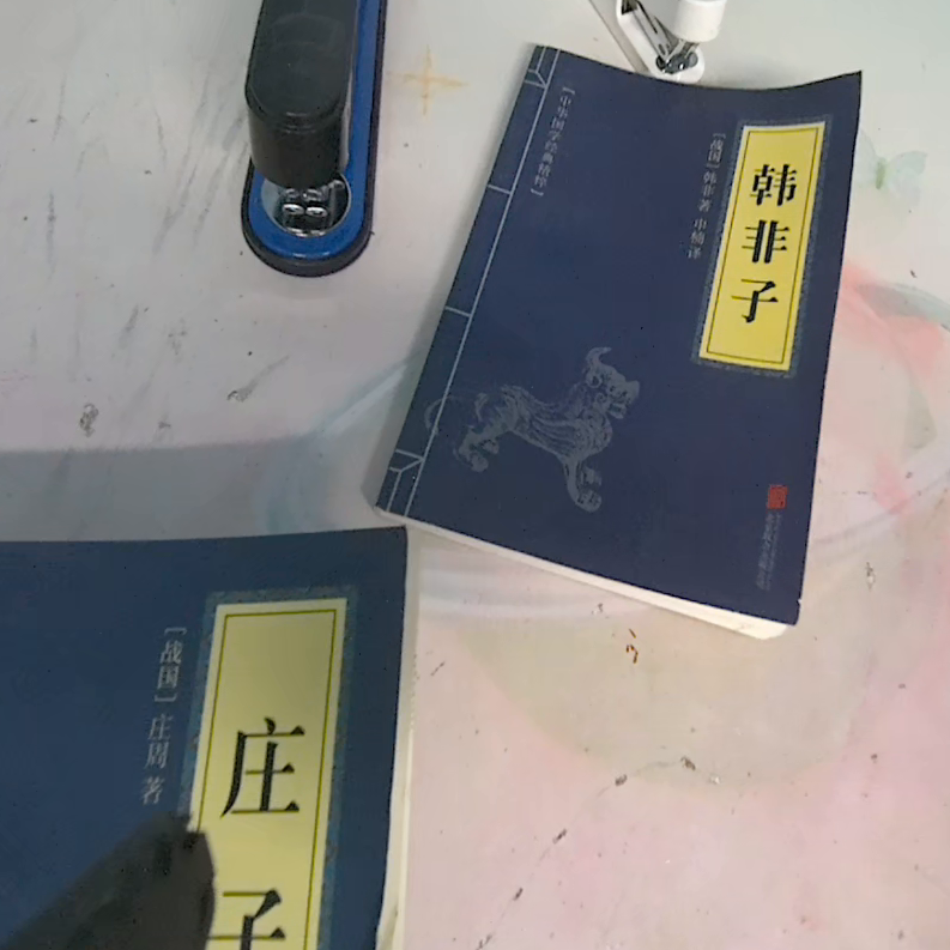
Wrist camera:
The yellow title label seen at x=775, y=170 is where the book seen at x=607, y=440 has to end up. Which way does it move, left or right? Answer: right
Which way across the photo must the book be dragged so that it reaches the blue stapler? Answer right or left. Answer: left
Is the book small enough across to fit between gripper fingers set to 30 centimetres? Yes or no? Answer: yes
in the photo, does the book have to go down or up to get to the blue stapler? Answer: up
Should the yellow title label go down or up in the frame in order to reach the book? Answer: down
